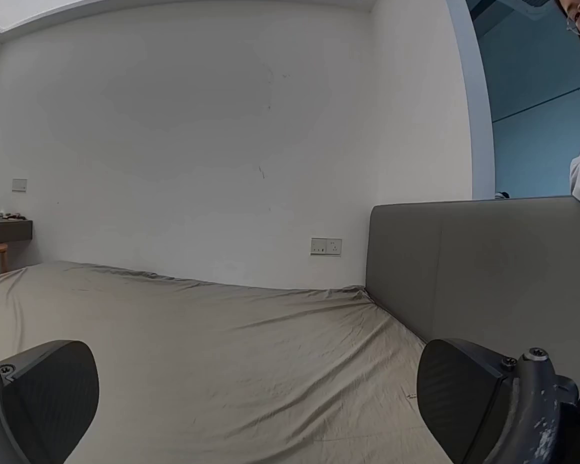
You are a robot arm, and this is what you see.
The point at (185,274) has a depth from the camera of 1.57 m.
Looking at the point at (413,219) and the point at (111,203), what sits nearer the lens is the point at (413,219).
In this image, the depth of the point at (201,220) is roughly 1.55 m.
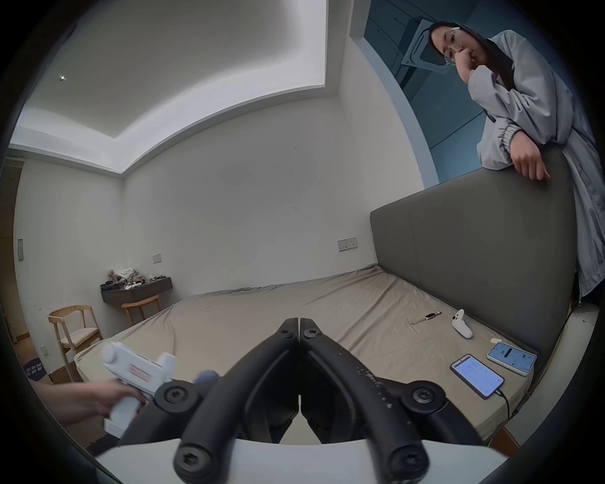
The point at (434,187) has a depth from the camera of 0.57 m.
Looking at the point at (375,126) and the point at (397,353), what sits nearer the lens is the point at (397,353).
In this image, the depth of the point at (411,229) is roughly 0.81 m.
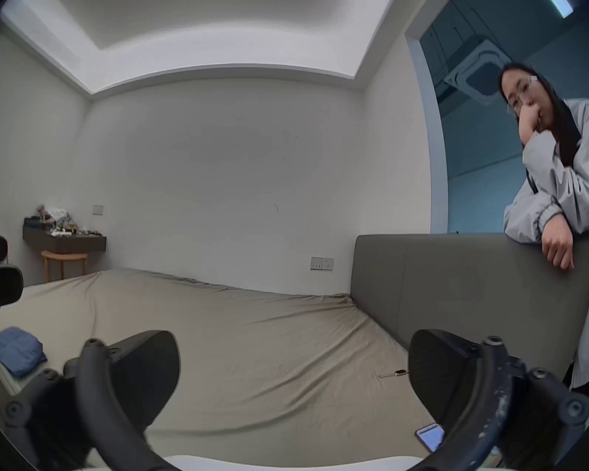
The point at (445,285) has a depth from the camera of 0.58 m.
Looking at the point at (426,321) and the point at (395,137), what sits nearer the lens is the point at (426,321).
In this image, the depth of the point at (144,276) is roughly 1.37 m.
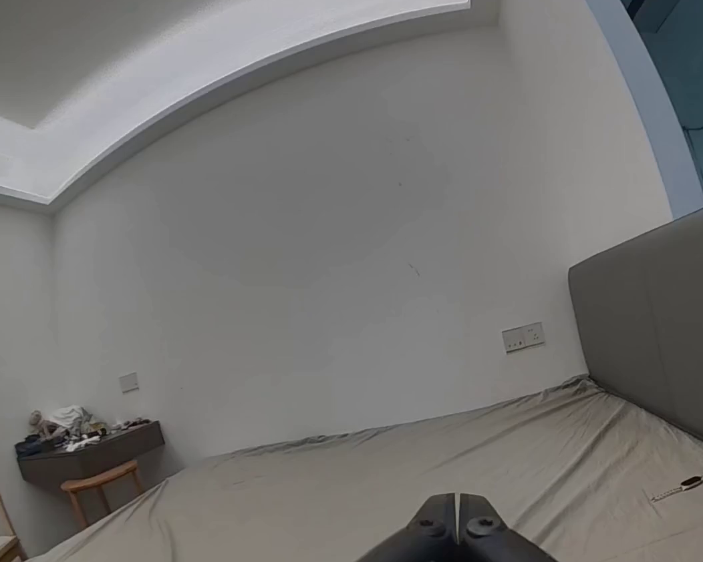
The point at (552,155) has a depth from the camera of 1.38 m.
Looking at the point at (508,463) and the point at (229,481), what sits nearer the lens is the point at (508,463).
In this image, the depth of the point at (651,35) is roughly 3.97 m.
